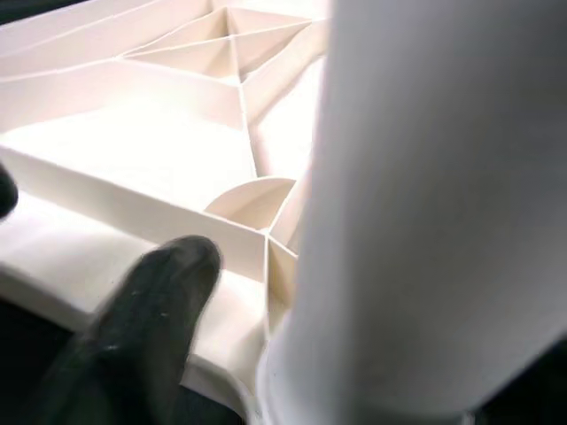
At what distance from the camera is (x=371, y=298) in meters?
0.060

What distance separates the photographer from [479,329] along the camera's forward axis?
0.060 m

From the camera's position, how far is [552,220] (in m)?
0.045

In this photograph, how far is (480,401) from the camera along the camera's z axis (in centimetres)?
6.5

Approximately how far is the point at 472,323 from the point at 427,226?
2.2cm

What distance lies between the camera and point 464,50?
0.124 feet

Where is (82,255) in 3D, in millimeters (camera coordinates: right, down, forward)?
(-79, 19, 140)

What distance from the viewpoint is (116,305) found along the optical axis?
63 millimetres

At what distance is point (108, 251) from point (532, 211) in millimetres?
143

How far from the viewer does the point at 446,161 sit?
4.6cm

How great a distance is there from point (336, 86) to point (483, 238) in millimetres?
30

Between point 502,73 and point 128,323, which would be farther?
point 128,323

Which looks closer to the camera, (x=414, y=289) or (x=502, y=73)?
(x=502, y=73)

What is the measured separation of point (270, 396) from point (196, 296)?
0.094 ft

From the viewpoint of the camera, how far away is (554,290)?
5.3 centimetres

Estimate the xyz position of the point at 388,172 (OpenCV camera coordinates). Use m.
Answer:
(0.013, -0.005, 0.046)

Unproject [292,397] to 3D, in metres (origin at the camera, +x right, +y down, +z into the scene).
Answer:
(0.002, 0.039, 0.073)

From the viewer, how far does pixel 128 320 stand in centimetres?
6.0
